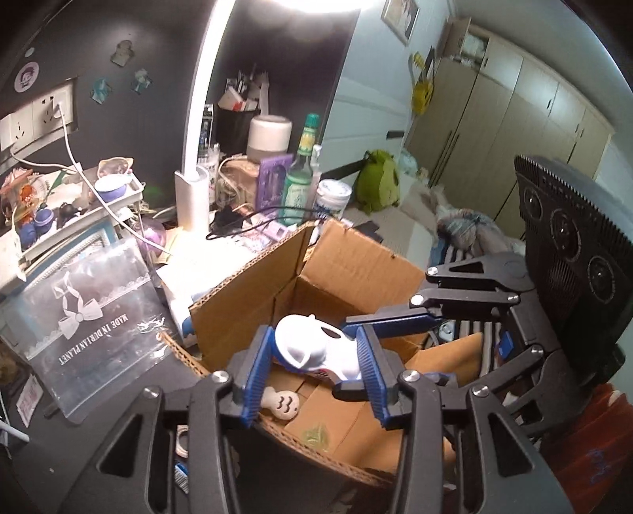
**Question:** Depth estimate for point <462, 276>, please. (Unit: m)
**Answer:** 0.136 meters

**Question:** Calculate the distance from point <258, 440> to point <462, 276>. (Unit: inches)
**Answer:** 10.2 inches

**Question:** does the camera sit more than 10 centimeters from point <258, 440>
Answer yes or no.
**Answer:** Yes

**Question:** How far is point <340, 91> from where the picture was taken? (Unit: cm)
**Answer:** 61.4 centimeters

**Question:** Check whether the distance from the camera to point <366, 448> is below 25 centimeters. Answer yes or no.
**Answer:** Yes

